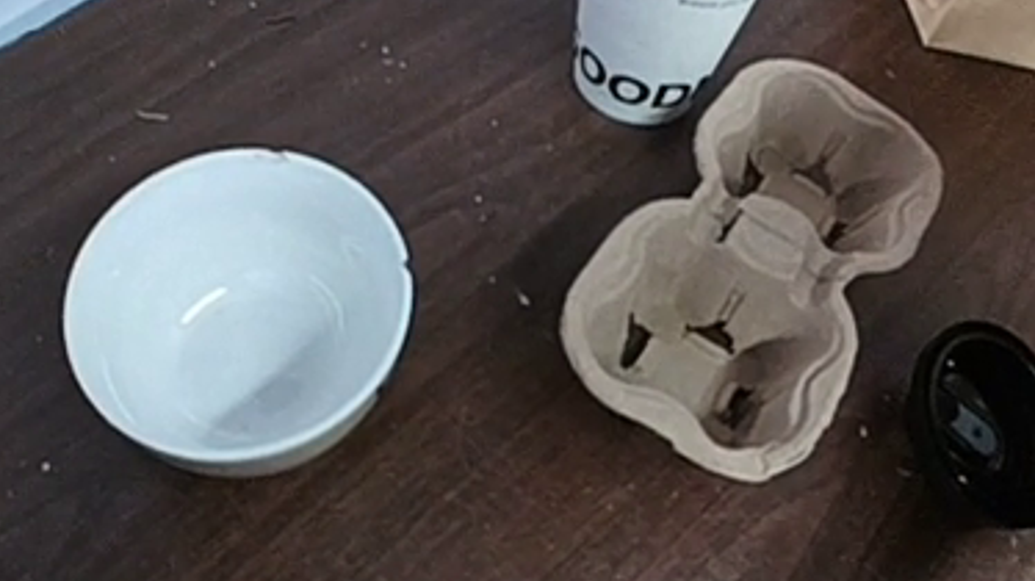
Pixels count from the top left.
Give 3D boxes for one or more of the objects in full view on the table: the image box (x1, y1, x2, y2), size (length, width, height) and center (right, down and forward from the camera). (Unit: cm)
1. white bowl: [64, 149, 412, 476]; [11.5, 11.4, 6.5]; [-9.7, 1.5, 32.1] cm
2. cardboard cup carrier: [562, 61, 941, 481]; [20.7, 10.3, 4.8]; [9.9, -1.2, 37.5] cm

